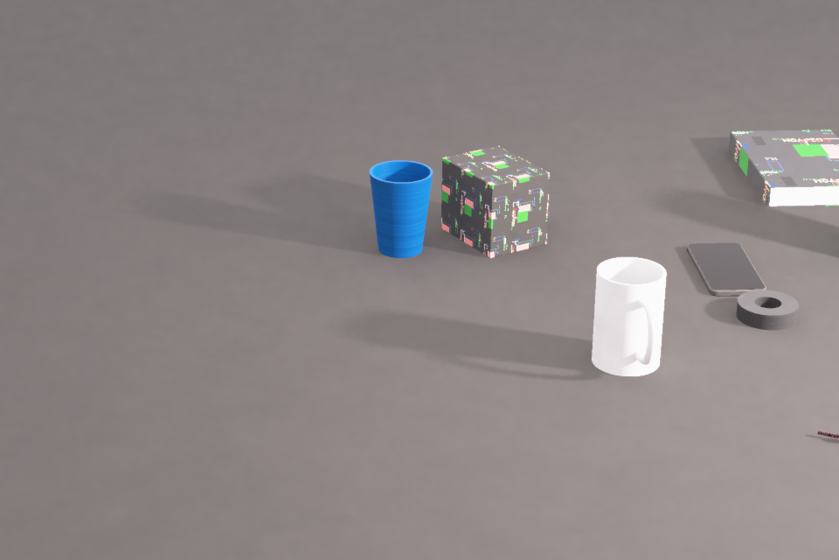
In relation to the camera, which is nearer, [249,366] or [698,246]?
[249,366]

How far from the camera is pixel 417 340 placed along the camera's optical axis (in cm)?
217.2

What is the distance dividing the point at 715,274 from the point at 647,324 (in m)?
0.287

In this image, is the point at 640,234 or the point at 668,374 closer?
the point at 668,374

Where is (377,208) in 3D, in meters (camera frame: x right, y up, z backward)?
(-0.052, 0.089, -2.365)

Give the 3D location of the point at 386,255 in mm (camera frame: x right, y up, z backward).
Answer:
(-41, 30, -2390)

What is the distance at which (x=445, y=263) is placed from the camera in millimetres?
2371

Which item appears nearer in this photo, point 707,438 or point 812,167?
point 707,438

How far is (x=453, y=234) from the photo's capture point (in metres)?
2.452

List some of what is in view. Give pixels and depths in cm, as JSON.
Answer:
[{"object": "cup", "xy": [400, 206], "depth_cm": 234.7}]

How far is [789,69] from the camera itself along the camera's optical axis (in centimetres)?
310.4

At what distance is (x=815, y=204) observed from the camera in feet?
8.413

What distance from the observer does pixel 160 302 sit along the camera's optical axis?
2.257 metres

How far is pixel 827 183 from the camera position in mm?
2562

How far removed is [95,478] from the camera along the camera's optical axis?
188.2 centimetres

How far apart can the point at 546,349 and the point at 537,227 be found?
29.5 centimetres

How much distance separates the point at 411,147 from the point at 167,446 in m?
0.918

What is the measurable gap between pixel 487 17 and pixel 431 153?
27.15 inches
